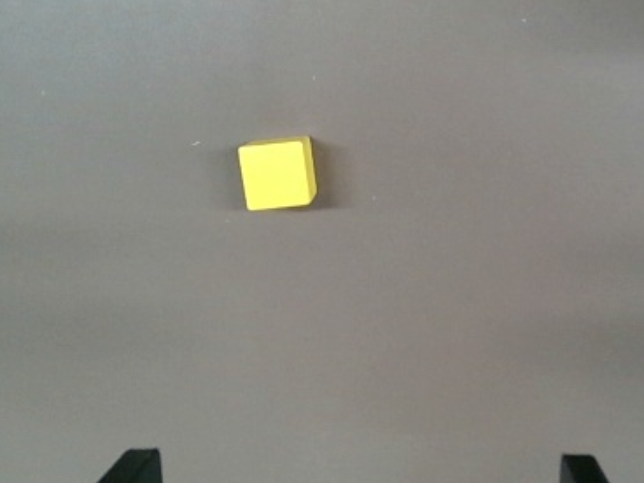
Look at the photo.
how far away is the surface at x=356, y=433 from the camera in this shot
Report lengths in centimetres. Around 62.0 cm.
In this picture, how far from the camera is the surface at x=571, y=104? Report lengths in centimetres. Maybe 52.1 cm.
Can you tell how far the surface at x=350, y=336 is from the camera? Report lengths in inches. Roughly 23.5 in from the viewpoint.
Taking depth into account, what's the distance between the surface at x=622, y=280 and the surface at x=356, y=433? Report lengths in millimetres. Estimated: 272 mm.
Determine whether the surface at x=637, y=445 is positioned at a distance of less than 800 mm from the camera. Yep
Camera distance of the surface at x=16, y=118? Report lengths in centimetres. Its depth is about 59.3 cm.
